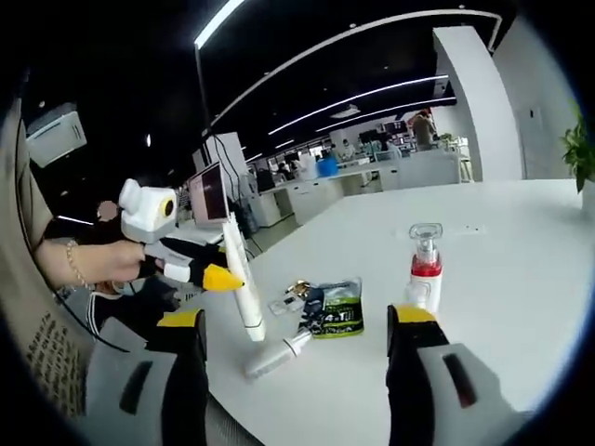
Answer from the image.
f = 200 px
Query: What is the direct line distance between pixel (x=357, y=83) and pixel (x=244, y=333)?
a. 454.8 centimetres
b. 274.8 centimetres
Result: a
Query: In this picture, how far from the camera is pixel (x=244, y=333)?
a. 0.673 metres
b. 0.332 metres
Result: b
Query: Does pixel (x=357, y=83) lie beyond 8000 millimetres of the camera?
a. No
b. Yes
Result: a
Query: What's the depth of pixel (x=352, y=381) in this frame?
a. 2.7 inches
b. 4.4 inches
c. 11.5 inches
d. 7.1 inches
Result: d
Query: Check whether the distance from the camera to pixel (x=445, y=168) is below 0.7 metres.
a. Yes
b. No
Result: b
